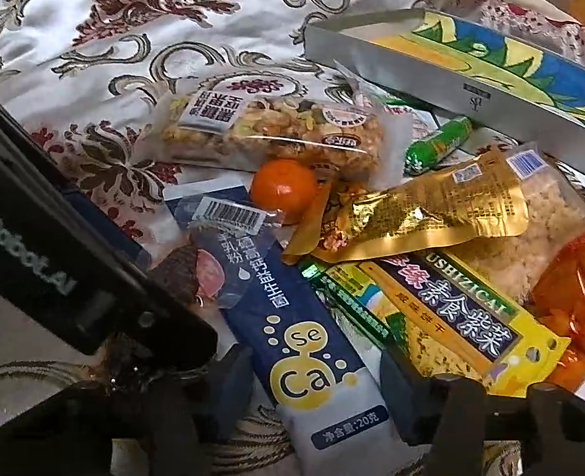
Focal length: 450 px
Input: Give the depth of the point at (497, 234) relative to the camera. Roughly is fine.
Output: About 17 cm
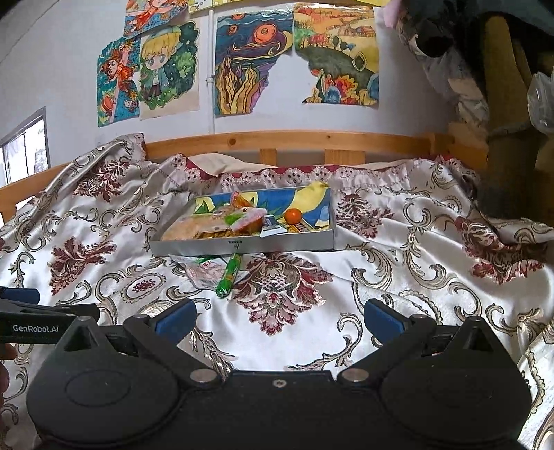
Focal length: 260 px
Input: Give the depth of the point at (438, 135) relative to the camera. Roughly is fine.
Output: About 61 cm
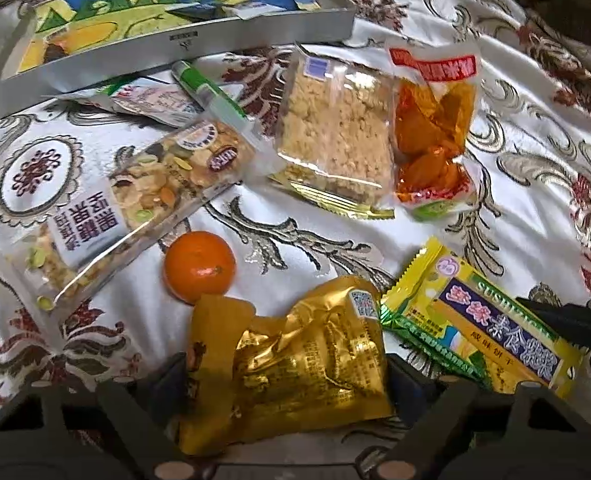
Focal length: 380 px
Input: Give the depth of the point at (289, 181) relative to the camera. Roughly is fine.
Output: About 22 cm
